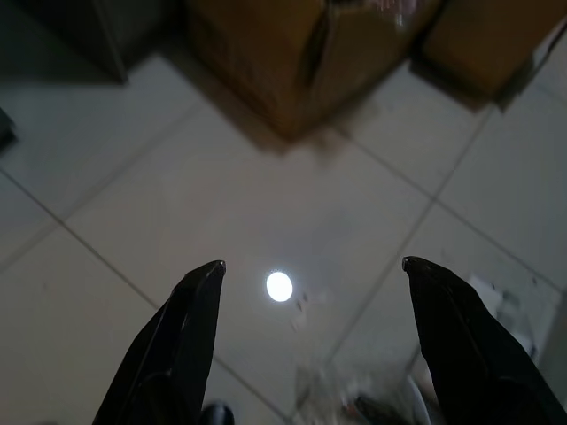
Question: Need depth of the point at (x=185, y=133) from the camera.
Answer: It's about 31.7in away.

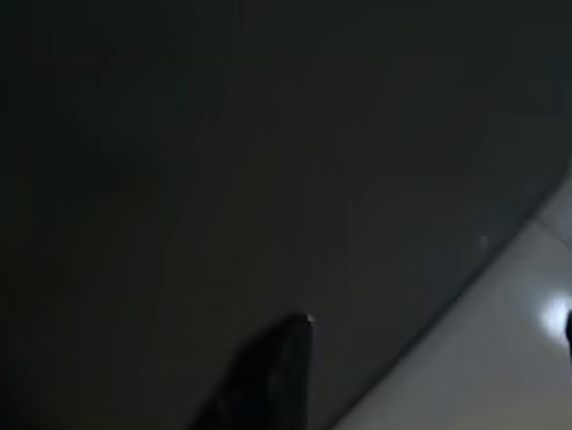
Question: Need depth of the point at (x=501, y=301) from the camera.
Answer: It's about 29.2in away.

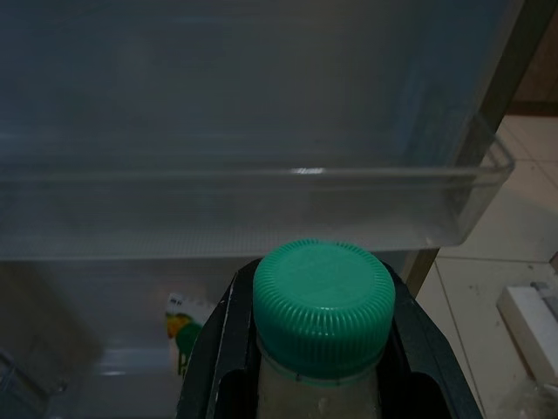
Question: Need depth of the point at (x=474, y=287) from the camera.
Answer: It's about 36.8in away.

